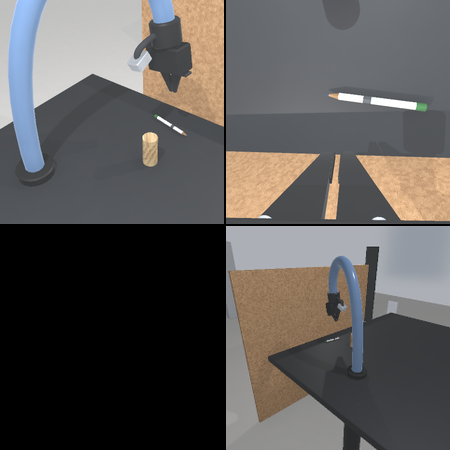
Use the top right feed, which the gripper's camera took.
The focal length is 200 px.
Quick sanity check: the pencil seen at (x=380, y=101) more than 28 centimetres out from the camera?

Nope

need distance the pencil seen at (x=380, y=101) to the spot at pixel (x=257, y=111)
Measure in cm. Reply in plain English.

They're about 16.9 centimetres apart.

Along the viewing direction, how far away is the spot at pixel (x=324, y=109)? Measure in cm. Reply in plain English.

It's about 24.9 centimetres away.

